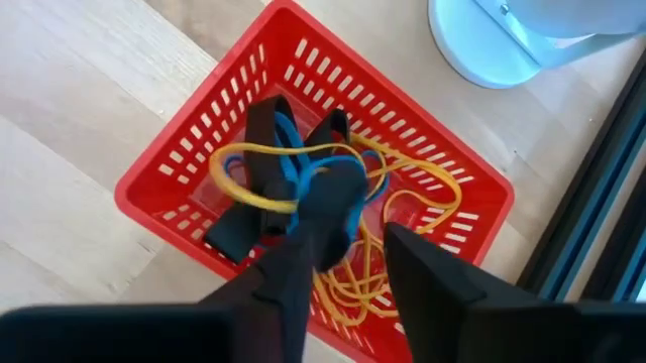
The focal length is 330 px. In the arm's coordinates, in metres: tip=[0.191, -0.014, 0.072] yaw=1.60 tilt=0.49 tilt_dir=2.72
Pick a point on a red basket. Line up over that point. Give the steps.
Red basket: pixel (178, 165)
Going straight down, the gripper lands at: (337, 231)
Offset right in the picture ≈ -0.065 m
Offset up in the picture ≈ 0.029 m
Picture right, in the arm's axes = (cos(yaw), sin(yaw)) = (cos(1.60), sin(1.60)) = (-0.029, 1.000)
Picture up, in the arm's axes = (-sin(yaw), cos(yaw)) = (-1.000, -0.029)
Move = offset right * picture right + offset up * picture up = -0.065 * (-0.029, 1.000) + 0.029 * (-1.000, -0.029) = (-0.027, -0.066) m
New position = tip + move = (0.191, -0.014) + (-0.027, -0.066) = (0.164, -0.080) m
Length of the move = sqrt((-0.027)^2 + (-0.066)^2) = 0.071 m
Lined up to begin with (within 0.02 m)? 0.071 >= 0.02, so no
